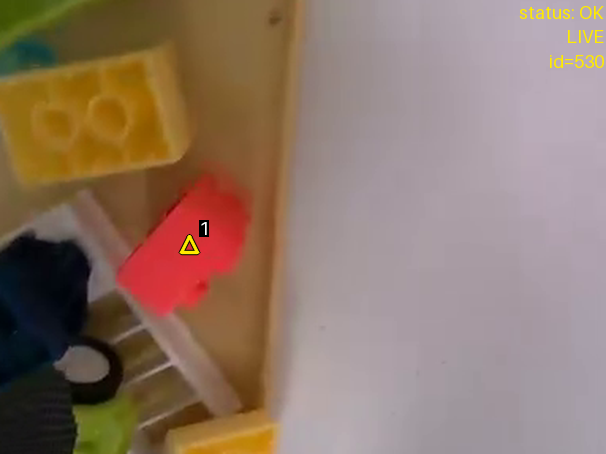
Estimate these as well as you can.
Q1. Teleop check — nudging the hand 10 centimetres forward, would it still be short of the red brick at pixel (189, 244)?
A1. No.

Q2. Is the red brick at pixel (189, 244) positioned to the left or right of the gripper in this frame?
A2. left

